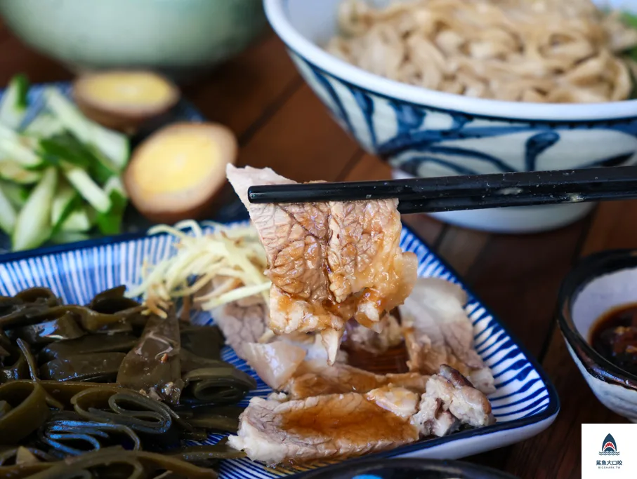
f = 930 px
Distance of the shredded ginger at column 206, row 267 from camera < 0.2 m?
No
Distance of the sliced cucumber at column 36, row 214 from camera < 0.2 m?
No
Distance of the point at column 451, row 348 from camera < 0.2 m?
No
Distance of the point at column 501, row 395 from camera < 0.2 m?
No
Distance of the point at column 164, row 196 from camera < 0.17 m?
No
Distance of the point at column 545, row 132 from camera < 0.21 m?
No
